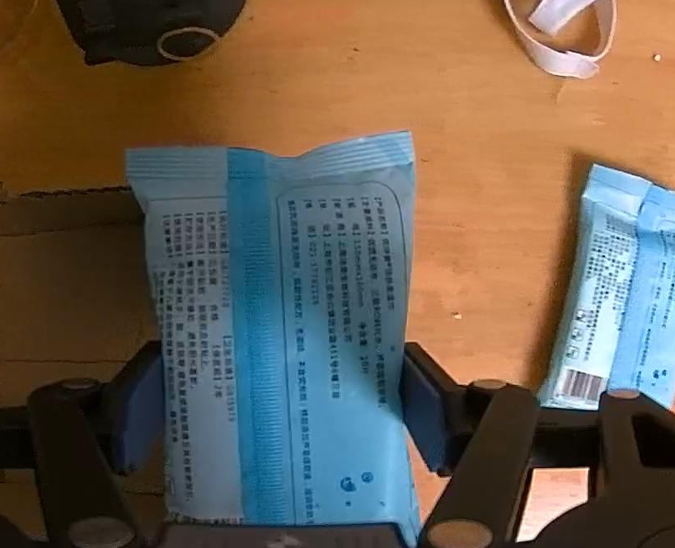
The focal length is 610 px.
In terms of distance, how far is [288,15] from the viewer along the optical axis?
27.9 cm

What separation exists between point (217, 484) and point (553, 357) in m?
0.184

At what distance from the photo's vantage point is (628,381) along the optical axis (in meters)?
0.256

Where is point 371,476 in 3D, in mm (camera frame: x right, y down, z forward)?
(8, 45, 129)

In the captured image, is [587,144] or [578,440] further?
[587,144]

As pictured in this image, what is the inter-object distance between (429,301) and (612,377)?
0.305ft

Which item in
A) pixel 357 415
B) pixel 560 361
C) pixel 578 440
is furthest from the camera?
pixel 560 361

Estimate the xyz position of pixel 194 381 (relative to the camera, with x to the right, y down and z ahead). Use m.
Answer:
(-0.030, 0.023, 0.126)

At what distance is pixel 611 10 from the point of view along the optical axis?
0.270 meters

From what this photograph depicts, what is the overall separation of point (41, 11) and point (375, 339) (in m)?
0.259

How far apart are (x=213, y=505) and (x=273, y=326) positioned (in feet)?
0.137

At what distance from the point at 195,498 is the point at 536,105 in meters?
0.238

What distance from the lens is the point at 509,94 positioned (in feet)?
0.917

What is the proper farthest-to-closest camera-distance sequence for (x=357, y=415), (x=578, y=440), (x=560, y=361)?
(x=560, y=361)
(x=357, y=415)
(x=578, y=440)

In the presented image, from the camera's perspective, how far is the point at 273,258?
5.15 inches

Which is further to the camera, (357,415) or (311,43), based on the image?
(311,43)

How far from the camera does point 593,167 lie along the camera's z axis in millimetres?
265

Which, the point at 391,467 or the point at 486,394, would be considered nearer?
the point at 486,394

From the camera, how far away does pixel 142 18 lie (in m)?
0.230

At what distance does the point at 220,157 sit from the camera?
0.134 metres

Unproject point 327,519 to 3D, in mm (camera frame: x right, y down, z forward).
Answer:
(-1, 55, 128)

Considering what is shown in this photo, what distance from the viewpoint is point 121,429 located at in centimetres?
9.4

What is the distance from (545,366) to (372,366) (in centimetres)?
16.9
